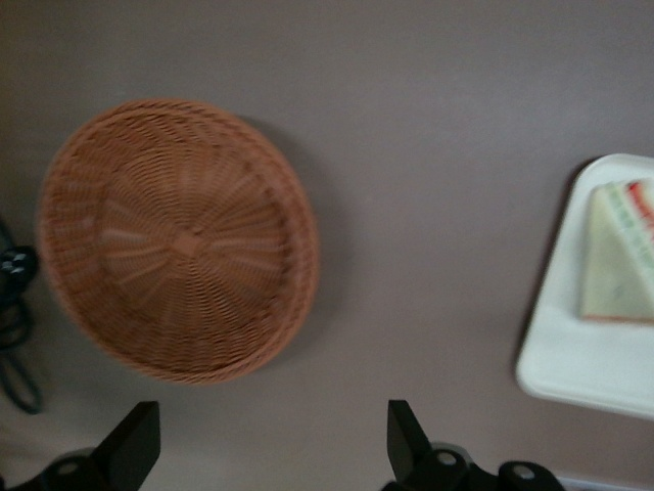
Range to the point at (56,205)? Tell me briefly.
I'd say 39.9 cm.
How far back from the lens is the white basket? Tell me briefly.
There isn't a white basket in this view.
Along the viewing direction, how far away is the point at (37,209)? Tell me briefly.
Roughly 45.4 cm from the viewpoint.
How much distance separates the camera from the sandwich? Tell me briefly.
I'd say 40.2 cm.
